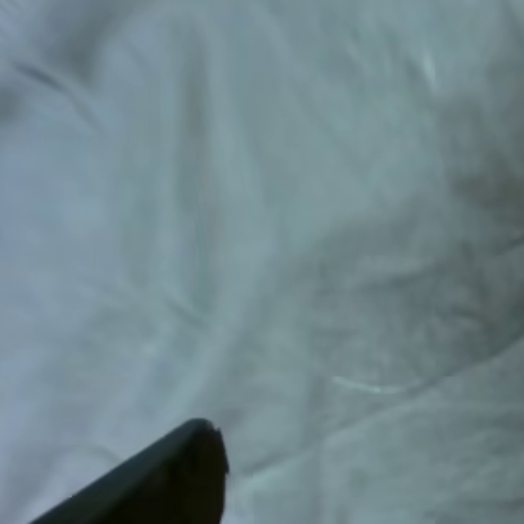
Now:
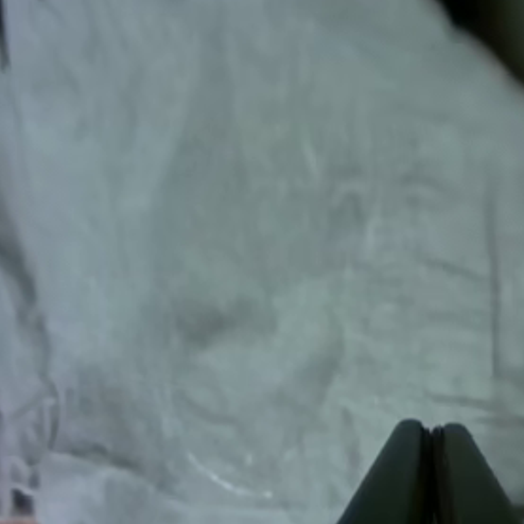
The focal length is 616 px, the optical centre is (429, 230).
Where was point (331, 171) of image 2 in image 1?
[266, 200]
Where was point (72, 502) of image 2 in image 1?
out of view
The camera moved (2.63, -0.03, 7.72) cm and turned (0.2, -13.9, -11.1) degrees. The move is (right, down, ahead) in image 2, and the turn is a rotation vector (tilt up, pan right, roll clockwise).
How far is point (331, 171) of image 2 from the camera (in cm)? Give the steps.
In image 1: (266, 200)
Lens distortion: small
With the camera's turn undone = (266, 200) rotated by (-0.2, 13.9, 11.1) degrees = (426, 187)
Parallax in x = 426 − 331 = 95 px
Pixels from centre = 426 − 429 = -3 px
Depth = (focal length × move right − pixels from centre × move ahead) / parallax = (616 × 2.63 − (-3) × 7.72) / 95 = (1620.08 − (-23.16)) / 95 = 1643.24 / 95 = 17.3 cm
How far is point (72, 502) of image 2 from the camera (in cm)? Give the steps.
In image 1: out of view, so can't triangulate
Estimated depth ≈ 26.9 cm
